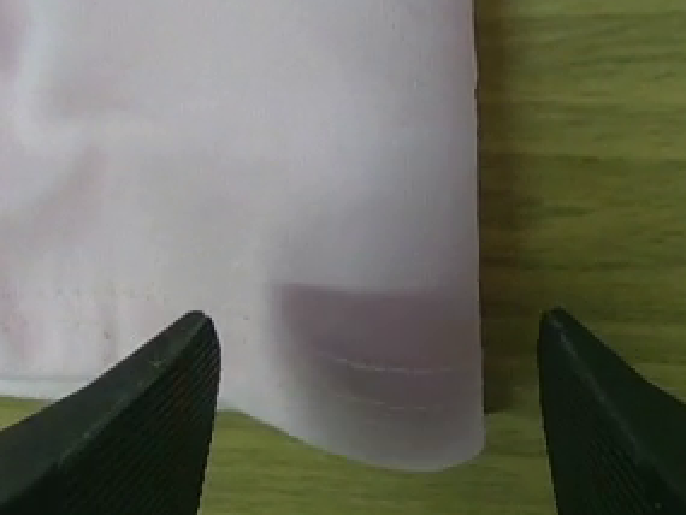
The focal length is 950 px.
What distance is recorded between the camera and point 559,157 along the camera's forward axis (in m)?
0.15

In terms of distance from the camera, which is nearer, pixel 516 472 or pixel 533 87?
pixel 533 87

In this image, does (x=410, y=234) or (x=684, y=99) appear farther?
(x=410, y=234)

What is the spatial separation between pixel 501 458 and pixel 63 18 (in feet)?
0.37

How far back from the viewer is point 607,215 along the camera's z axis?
0.15 m

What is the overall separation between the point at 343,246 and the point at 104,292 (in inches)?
2.07

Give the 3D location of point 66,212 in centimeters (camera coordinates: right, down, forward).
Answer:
(-5.3, -0.9, 18.6)

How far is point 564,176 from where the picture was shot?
0.488 ft

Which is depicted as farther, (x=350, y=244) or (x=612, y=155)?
(x=350, y=244)

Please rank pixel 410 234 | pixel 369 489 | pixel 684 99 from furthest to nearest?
pixel 369 489, pixel 410 234, pixel 684 99

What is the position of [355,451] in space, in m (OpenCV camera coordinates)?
(0.003, 0.036, 0.178)

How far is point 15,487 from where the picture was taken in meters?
0.09

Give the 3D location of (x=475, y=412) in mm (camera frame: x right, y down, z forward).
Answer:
(24, 27, 168)

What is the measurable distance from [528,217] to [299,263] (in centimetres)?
4.3

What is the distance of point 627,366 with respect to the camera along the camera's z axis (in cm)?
11.6

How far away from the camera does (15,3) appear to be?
0.17m

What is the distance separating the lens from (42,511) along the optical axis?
8.4 centimetres

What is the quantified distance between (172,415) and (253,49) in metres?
0.07

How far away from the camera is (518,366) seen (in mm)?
165

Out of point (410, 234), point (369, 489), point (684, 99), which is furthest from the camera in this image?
point (369, 489)

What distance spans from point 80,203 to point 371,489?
7.8 cm

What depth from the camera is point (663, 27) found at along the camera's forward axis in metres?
0.14

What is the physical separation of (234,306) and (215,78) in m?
0.04
